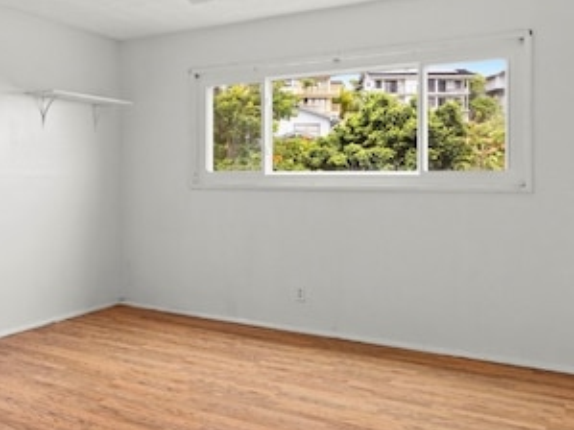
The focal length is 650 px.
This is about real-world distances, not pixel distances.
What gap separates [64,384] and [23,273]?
1427 mm

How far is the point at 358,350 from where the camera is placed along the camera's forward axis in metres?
4.51

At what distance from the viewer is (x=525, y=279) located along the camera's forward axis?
167 inches

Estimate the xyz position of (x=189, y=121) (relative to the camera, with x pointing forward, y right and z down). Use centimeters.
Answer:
(534, -83, -78)

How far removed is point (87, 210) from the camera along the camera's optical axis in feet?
17.4

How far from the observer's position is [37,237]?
481cm

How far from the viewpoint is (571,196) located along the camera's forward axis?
4.10m

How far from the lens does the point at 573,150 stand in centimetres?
408

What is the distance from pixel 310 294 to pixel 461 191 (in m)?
1.33

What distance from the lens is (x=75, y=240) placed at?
520 cm

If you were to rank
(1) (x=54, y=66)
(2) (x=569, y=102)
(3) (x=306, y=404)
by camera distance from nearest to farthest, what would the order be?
(3) (x=306, y=404), (2) (x=569, y=102), (1) (x=54, y=66)

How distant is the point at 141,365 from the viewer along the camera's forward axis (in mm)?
4005

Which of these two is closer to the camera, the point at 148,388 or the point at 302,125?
the point at 148,388

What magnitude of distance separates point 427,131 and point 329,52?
0.90 meters

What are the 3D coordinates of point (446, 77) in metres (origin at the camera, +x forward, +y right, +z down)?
(4.48, 1.05, -0.93)

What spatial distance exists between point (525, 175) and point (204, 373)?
2313 mm

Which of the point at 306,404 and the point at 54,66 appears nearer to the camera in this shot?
the point at 306,404

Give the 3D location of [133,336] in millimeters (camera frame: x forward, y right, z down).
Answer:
(4673, -1126, 883)

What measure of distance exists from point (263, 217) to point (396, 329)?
127 cm

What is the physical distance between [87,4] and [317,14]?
168 cm

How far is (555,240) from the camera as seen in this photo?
416 centimetres

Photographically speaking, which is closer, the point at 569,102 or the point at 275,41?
the point at 569,102

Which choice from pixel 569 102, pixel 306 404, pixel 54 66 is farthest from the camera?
pixel 54 66
